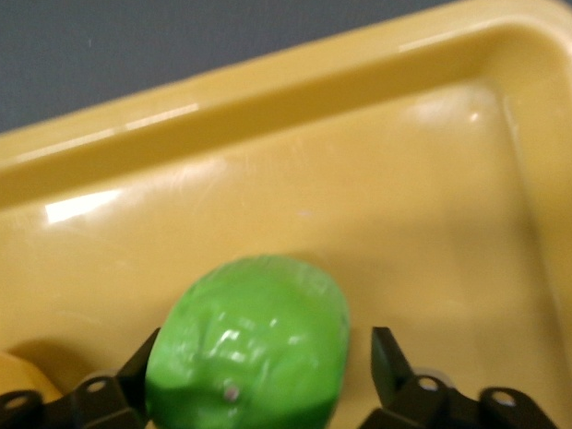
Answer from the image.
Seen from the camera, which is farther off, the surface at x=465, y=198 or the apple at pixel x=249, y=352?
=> The surface at x=465, y=198
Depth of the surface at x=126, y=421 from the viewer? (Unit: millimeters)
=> 87 mm
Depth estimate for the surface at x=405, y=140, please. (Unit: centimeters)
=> 16.6 cm
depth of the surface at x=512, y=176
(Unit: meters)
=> 0.163 m
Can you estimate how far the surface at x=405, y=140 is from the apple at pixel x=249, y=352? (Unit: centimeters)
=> 11.8 cm
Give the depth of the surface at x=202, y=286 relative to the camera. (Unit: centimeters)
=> 12.3 cm
